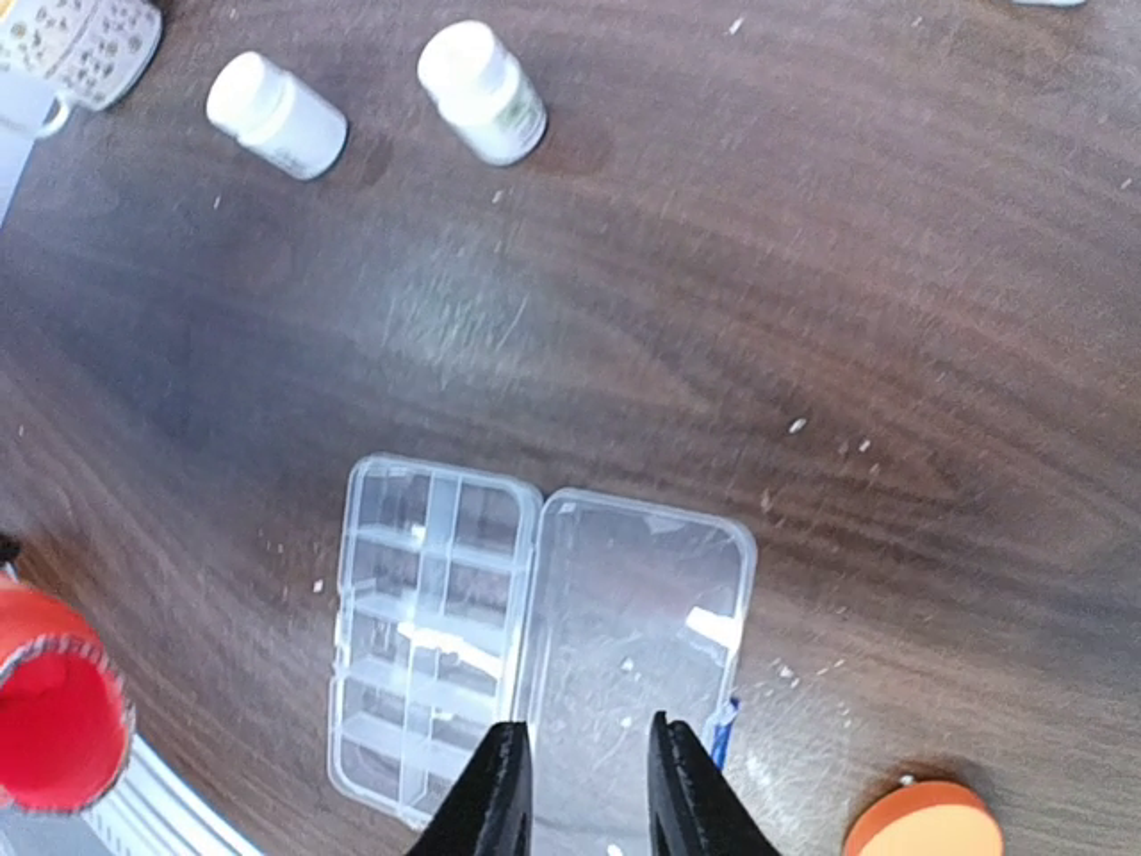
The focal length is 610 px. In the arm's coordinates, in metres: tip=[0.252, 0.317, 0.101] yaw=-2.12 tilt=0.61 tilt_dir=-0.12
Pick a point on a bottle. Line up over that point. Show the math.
Bottle: pixel (476, 84)
Spot straight below the gripper: (669, 636)
Gap right in the image ≈ -0.045 m
Gap up in the image ≈ 0.167 m
Image right, in the arm's axes = (cos(yaw), sin(yaw)) = (cos(-2.12), sin(-2.12)) = (-0.522, -0.853)
Image up, in the arm's axes = (-sin(yaw), cos(yaw)) = (0.853, -0.522)
Move = gap right × image right + gap up × image up = -0.045 × (-0.522, -0.853) + 0.167 × (0.853, -0.522) = (0.166, -0.049) m
New position = tip + move = (0.252, 0.317) + (0.166, -0.049) = (0.418, 0.268) m
Distance to move = √(0.166² + (-0.049)²) = 0.173 m
Lined up to begin with (within 0.02 m)? 0.173 ≥ 0.02, so no
